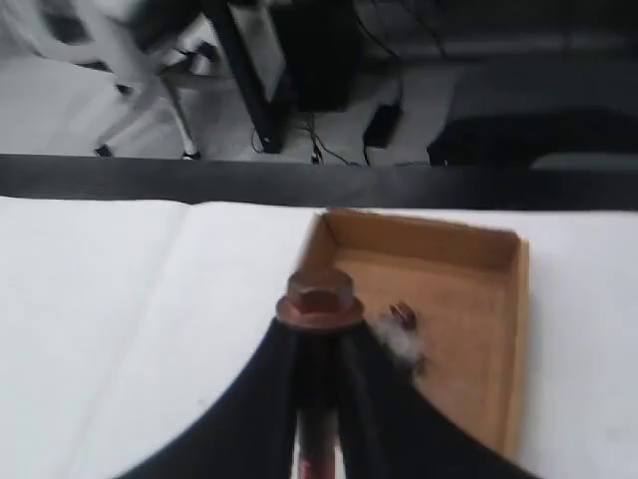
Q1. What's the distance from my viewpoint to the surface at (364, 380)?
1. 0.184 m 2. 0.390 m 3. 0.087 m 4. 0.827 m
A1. 3.

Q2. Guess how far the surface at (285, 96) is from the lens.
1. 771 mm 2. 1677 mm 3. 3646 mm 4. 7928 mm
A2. 2.

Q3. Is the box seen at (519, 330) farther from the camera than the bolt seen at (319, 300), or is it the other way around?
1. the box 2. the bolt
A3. 1.

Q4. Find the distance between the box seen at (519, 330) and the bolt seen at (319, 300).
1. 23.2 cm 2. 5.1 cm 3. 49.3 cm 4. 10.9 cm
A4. 1.

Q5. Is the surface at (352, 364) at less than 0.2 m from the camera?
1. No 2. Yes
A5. 2.

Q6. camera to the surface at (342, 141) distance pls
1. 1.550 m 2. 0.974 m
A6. 1.

